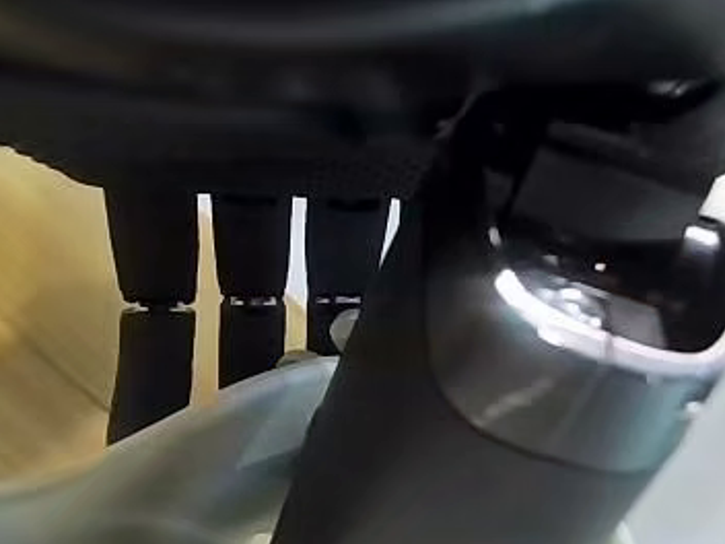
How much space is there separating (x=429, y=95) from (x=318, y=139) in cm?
1.2

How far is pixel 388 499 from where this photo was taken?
0.200 ft

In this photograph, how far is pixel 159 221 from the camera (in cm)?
13.6

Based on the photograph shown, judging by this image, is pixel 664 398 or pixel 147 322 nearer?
pixel 664 398

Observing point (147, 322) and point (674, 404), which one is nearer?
point (674, 404)

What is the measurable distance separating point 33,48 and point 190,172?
0.023m

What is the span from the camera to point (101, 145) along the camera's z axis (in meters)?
0.062

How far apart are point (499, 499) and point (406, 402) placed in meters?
0.013

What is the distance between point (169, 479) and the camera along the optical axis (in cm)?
12.8

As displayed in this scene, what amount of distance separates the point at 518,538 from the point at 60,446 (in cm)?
15.2

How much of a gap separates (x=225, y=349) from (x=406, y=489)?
10.5cm

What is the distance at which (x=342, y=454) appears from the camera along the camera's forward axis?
6.4cm

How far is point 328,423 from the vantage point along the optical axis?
0.219ft

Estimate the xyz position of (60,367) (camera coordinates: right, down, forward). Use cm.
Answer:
(-9.7, 3.1, 19.5)

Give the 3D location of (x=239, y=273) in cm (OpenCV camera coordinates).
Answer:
(-3.0, 0.0, 15.2)

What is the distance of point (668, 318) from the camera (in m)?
0.055

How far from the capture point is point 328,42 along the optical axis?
0.049 m

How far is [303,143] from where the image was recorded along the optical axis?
63 mm

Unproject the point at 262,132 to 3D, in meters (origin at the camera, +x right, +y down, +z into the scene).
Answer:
(-0.010, -0.013, 0.060)

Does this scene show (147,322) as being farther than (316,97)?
Yes
